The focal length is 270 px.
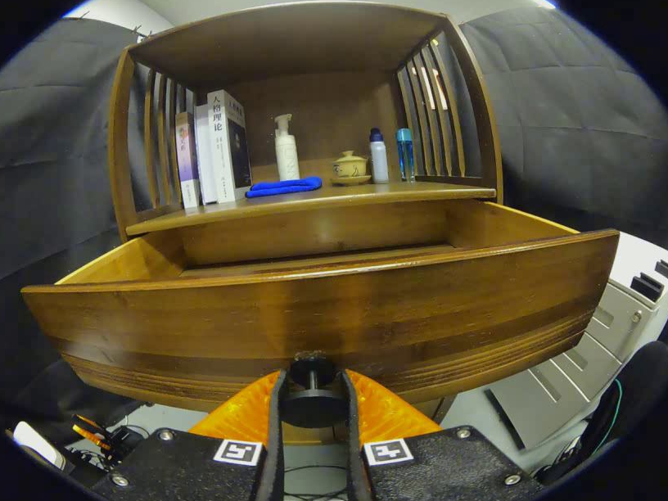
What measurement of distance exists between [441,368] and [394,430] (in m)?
0.10

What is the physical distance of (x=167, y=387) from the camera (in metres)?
0.14

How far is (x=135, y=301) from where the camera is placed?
0.12 m

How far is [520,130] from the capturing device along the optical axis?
0.81 m

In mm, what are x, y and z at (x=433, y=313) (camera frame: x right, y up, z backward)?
(55, -39, -135)

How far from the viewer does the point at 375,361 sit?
0.14 m

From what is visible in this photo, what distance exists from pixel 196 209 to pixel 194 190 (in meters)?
0.12

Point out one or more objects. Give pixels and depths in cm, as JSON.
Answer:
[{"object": "knob", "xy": [313, 404], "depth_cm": 10.6}, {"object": "countertop", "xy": [355, 195], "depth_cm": 32.5}]

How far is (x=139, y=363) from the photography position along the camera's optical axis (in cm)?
13.6

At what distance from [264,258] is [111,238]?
0.74 metres

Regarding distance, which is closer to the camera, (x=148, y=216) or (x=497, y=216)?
(x=497, y=216)

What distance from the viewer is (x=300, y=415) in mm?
107

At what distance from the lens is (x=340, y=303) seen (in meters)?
0.13

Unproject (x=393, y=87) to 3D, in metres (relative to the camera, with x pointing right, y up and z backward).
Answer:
(0.167, 0.499, -0.575)

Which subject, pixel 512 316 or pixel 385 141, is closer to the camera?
pixel 512 316

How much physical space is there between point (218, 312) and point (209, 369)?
0.05 m

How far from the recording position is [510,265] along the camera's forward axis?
0.429 ft

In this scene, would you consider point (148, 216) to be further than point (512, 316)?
Yes
